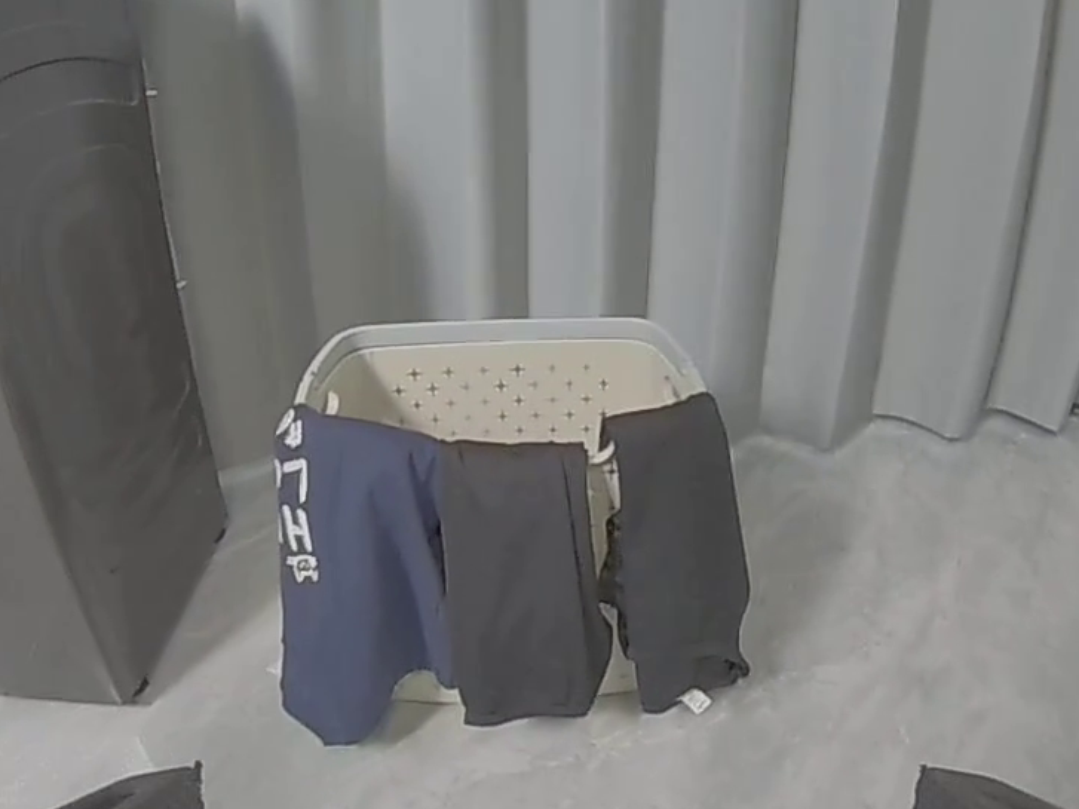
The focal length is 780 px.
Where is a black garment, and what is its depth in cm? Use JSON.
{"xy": [680, 584], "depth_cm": 68.5}
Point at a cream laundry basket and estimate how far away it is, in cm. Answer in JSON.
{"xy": [453, 379], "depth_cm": 90.2}
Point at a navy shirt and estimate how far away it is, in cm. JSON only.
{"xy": [364, 576], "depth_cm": 65.8}
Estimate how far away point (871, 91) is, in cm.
102.3
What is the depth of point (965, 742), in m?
0.73
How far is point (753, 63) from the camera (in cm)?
100.7
